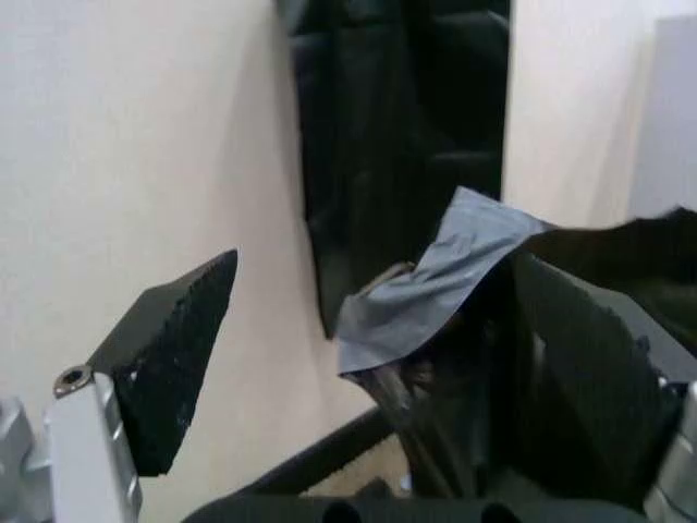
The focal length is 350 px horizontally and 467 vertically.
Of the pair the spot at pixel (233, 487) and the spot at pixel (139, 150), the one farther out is the spot at pixel (233, 487).
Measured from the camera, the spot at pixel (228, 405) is 43.6 centimetres away.
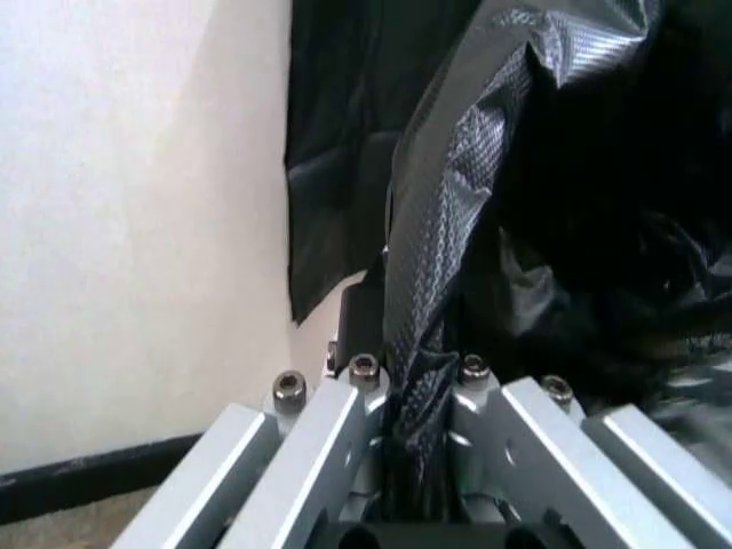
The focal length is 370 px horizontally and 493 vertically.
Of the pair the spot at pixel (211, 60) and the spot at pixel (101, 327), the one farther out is the spot at pixel (101, 327).
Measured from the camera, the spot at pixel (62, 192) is 30.5 centimetres away.
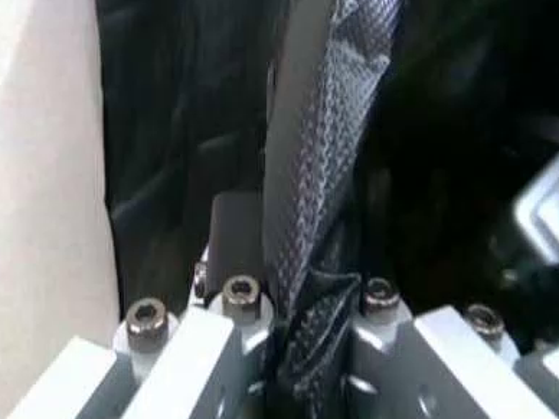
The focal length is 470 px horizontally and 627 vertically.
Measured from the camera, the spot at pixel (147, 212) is 34.9 centimetres away.
